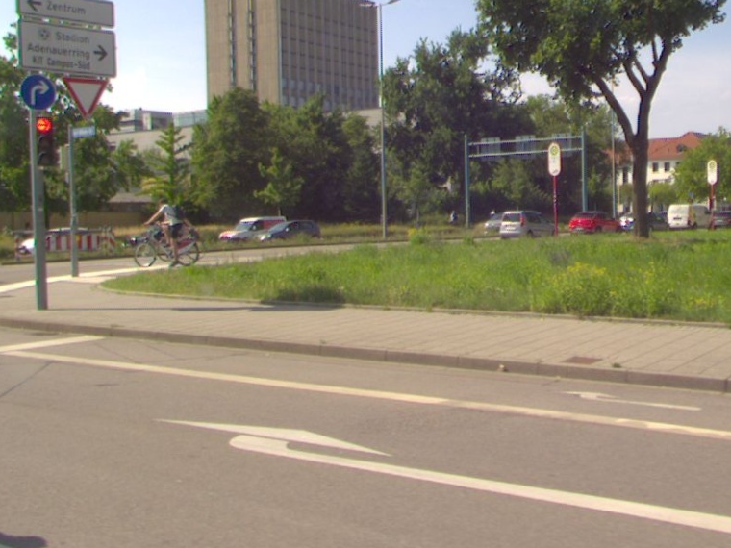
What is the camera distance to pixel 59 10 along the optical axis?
1669 centimetres

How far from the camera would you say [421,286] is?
16.6 m

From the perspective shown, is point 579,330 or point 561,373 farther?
point 579,330

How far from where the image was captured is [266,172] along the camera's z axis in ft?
206

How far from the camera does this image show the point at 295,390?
29.8 feet

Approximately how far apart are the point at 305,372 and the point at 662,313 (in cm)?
485

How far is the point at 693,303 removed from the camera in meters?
12.5

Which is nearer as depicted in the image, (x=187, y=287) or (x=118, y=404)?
(x=118, y=404)

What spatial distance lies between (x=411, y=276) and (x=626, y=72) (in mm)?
14528

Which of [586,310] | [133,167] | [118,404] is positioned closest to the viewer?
[118,404]

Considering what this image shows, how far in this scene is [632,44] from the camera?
28.8 m

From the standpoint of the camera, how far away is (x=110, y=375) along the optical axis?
10.3 metres

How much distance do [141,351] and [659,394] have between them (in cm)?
659

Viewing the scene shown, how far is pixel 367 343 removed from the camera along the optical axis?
11.4 metres

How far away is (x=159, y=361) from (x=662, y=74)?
21.7 m

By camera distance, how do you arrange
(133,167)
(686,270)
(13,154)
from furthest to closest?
(133,167) → (13,154) → (686,270)

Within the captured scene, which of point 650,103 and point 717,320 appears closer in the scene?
point 717,320

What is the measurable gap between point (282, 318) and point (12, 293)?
849 cm

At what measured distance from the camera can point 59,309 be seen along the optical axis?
54.6ft

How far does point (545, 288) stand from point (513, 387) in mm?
4540

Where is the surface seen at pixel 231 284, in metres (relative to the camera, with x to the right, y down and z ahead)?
(-2.46, 0.16, 18.32)

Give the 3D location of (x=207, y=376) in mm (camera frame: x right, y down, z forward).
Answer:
(-1591, 1003, 10121)

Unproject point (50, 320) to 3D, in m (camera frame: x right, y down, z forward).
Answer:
(-4.66, 0.66, 15.11)
